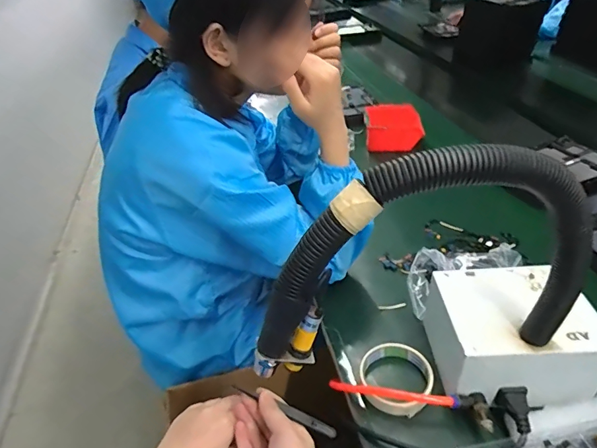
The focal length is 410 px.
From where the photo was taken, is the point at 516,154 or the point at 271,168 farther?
the point at 271,168

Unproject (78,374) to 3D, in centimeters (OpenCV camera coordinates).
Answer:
(-69.7, 47.4, 128.8)

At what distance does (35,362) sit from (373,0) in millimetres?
2307

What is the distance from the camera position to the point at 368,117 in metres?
0.989

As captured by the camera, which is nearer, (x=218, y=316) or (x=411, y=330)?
(x=411, y=330)

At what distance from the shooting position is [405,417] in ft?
1.601

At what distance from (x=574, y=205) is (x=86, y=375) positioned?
4.556 feet

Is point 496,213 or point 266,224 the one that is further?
point 496,213

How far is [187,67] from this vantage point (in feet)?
1.774

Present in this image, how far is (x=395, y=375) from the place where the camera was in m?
0.536

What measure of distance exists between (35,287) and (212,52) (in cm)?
178.4

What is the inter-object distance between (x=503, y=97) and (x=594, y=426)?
53.73 inches

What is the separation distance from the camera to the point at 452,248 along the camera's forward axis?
697mm

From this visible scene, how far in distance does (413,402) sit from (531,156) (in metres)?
0.314

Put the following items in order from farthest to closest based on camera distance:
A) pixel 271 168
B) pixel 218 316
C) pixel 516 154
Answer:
pixel 271 168, pixel 218 316, pixel 516 154

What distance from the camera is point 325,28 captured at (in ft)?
2.087

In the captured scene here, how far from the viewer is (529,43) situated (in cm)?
132.8

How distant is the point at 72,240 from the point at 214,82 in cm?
167.1

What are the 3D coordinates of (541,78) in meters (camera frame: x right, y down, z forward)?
(0.801, -0.480, 1.392)

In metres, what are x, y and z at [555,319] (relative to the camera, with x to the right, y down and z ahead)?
(0.249, 0.092, 0.408)

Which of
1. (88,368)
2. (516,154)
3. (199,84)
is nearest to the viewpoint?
(516,154)

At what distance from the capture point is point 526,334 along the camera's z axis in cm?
42.8

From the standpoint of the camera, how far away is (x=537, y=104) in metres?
1.453
